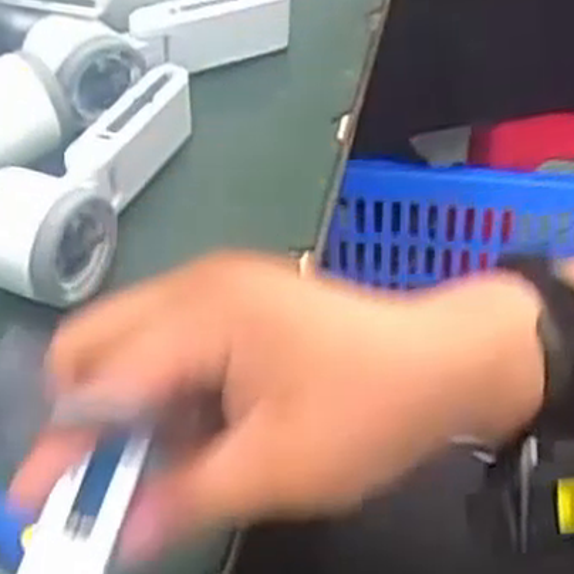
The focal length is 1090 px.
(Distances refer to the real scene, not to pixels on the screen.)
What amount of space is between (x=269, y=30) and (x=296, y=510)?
0.387m

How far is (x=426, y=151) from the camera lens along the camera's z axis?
4.535 ft

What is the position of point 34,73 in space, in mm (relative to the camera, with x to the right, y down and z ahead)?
(-136, -115, 579)

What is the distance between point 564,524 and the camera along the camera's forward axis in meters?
0.381

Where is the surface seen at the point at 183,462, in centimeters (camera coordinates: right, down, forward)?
(-3.3, 5.6, 35.2)

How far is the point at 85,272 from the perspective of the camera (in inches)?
20.98

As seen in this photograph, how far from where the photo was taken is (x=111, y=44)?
23.75 inches

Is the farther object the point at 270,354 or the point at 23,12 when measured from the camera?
the point at 23,12

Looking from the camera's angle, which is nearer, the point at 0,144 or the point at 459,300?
the point at 459,300

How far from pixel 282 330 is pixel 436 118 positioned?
741 millimetres

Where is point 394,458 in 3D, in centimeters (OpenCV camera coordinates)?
(3.5, 5.6, 35.9)

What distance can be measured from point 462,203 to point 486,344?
76.4 cm

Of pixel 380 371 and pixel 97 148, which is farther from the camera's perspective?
pixel 97 148

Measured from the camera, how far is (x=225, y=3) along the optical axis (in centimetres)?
64.2

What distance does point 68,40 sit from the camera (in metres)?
0.622

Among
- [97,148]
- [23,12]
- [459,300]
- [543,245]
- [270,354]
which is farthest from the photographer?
[543,245]

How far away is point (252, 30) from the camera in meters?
0.659

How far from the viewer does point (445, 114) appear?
105.4 centimetres

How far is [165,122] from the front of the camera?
0.589 meters

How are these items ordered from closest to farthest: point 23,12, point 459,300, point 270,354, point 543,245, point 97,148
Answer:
point 270,354 → point 459,300 → point 97,148 → point 23,12 → point 543,245

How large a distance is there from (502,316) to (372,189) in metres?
0.736

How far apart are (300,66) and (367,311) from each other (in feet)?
1.108

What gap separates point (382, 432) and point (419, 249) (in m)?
0.830
